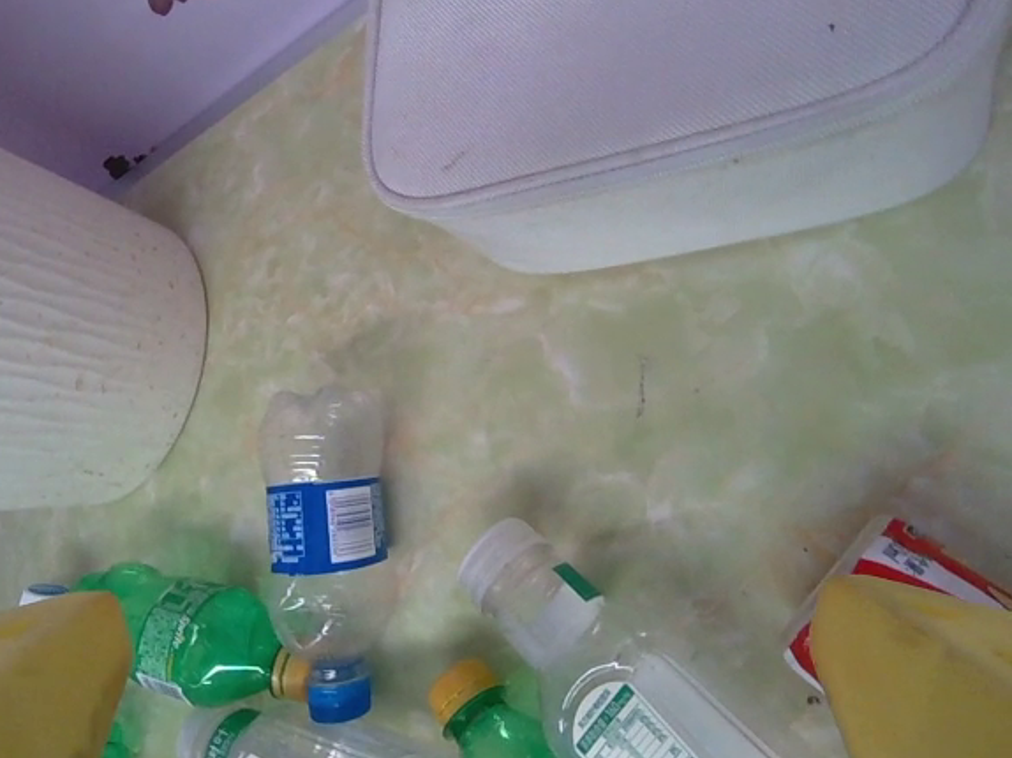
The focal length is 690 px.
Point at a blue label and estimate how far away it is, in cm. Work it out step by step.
Pixel: (327, 524)
Edges: (270, 531), (383, 523)
Size in the image = sqrt((383 - 270)^2 + (531 - 523)^2) = 113 px
True size ≈ 5.3 cm
Depth = focal length * true size / size in the image = 690 * 5.3 / 113 = 32.4 cm
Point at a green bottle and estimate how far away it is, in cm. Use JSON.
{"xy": [208, 649], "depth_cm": 35.0}
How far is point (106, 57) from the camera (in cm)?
49.7
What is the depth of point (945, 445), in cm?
24.2
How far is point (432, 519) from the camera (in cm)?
35.0
